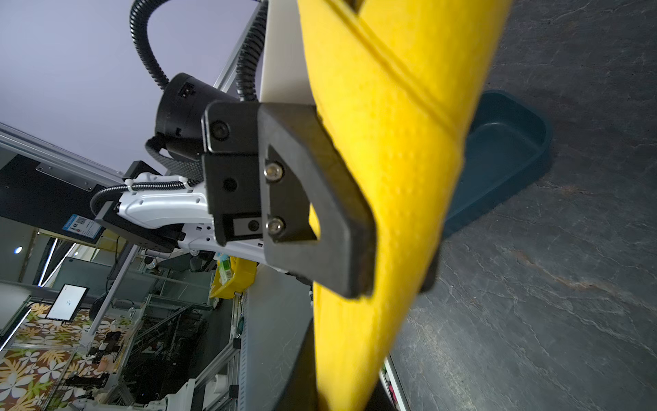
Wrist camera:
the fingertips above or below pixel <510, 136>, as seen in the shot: below
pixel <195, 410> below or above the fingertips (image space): below
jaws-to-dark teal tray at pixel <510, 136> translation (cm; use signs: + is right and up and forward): 29.7, 0.1, 31.8
